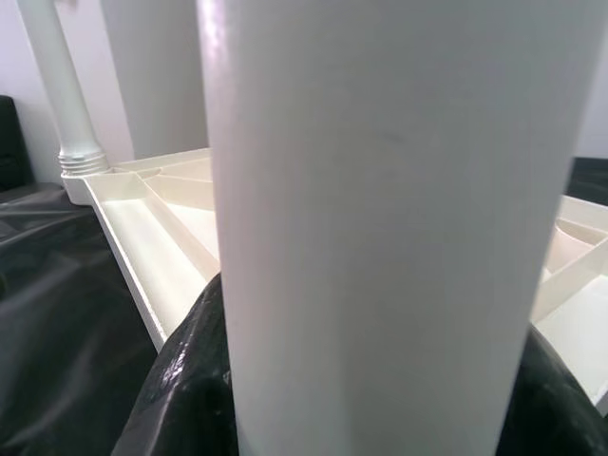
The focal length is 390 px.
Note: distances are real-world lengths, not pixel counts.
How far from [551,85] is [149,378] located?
2.74 inches

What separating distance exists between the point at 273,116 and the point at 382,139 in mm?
14

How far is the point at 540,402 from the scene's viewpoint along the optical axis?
6.2cm

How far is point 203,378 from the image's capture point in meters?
0.058

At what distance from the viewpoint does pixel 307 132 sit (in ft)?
0.153

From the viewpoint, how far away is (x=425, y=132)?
0.146 ft

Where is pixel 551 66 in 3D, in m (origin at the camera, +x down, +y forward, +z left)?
(-0.018, 0.043, -0.028)

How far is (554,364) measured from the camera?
0.065m

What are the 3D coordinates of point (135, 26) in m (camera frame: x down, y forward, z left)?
(-0.439, 0.849, 0.374)

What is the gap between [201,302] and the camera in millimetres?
72

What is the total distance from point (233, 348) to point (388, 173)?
35mm

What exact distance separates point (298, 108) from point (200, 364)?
41 millimetres

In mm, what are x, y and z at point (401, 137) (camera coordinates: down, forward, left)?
(-10, 45, -11)

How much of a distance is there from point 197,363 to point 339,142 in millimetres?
40

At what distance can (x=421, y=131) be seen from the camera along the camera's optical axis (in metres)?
0.045

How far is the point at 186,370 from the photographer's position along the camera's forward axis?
0.193ft

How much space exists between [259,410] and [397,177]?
0.130 feet

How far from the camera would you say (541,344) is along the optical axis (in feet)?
0.218
